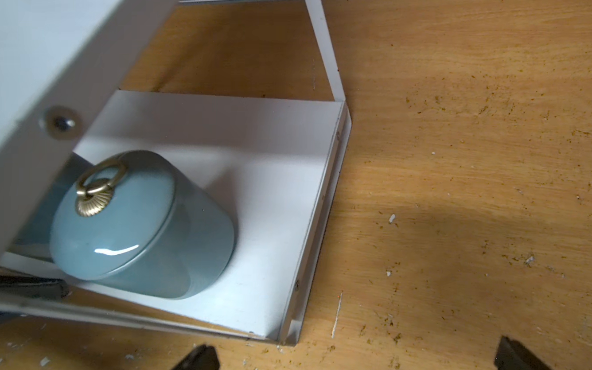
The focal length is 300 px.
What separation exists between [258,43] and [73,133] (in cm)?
37.1

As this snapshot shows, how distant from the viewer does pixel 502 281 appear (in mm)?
199

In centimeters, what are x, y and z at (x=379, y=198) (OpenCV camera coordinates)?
(7.8, 1.2, 26.2)

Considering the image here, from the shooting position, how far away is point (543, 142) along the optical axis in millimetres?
232

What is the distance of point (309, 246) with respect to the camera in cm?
23.4

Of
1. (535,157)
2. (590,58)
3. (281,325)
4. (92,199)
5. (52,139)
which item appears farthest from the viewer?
(590,58)

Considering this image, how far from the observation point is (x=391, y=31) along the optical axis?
352mm

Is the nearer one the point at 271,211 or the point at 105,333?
the point at 271,211

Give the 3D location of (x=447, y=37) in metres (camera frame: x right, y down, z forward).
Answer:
(0.177, -0.161, 0.321)

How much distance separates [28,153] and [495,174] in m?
0.28

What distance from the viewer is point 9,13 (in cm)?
10.4

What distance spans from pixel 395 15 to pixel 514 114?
19.5cm

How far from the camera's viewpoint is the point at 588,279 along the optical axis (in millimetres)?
179

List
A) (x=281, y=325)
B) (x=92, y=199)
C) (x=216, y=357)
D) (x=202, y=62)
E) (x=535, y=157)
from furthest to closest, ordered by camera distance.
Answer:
(x=202, y=62)
(x=535, y=157)
(x=281, y=325)
(x=92, y=199)
(x=216, y=357)

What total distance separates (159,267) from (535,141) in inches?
12.16

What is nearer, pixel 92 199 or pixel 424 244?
pixel 92 199

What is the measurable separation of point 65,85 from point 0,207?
2.8cm

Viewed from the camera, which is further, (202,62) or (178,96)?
(202,62)

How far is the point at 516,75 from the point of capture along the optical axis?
10.63 inches

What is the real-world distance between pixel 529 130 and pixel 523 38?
0.12m

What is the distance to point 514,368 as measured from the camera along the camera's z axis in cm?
8.0

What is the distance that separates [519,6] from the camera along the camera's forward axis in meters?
0.31

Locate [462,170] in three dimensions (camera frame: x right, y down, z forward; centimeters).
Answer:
(15.2, -1.2, 24.6)
